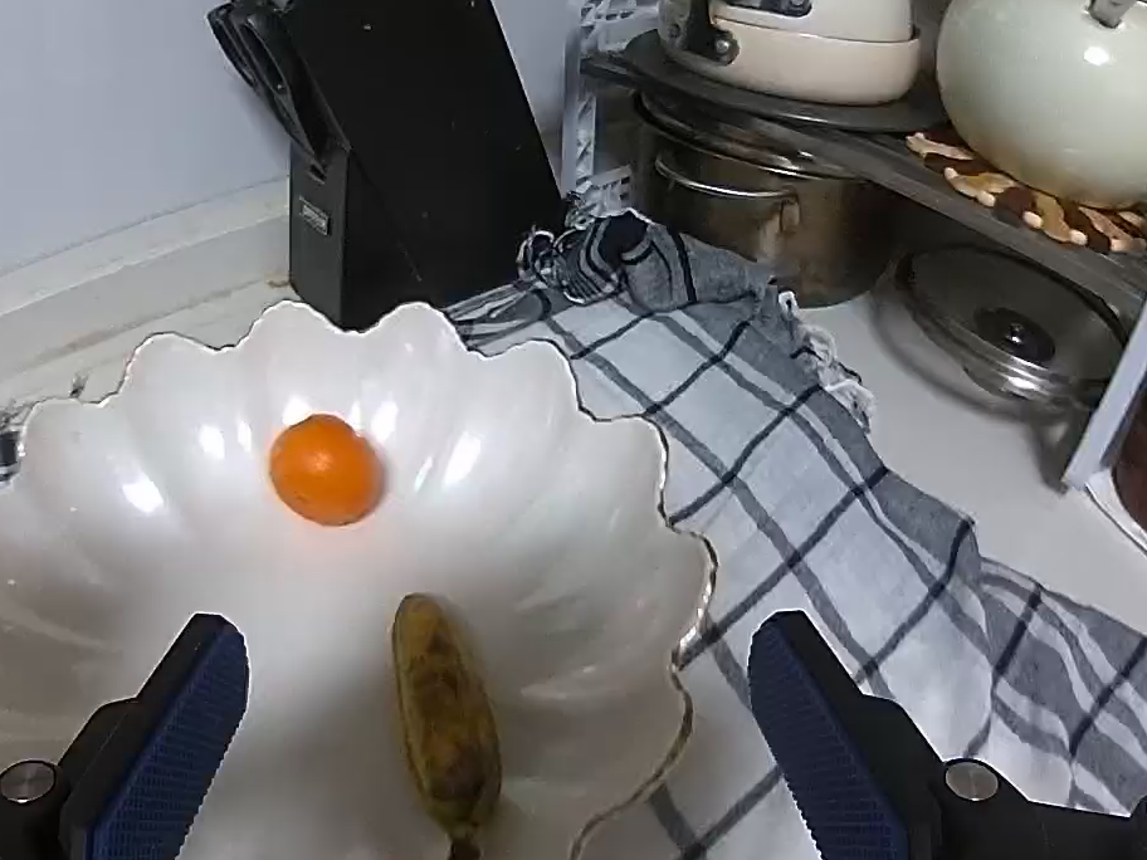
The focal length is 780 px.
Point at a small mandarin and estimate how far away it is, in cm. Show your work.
Position in the image: (321, 462)
Endpoints: (284, 430), (367, 513)
Apparent size = sqrt((367 - 284)^2 + (513 - 430)^2) = 117 px
Actual size ≈ 5.0 cm
Depth = focal length * actual size / apparent size = 780 * 5.0 / 117 = 33.3 cm
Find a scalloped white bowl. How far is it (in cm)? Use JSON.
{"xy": [140, 513], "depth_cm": 32.2}
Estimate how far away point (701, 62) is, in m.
0.423
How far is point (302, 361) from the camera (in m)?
0.347
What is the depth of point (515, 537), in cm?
31.9
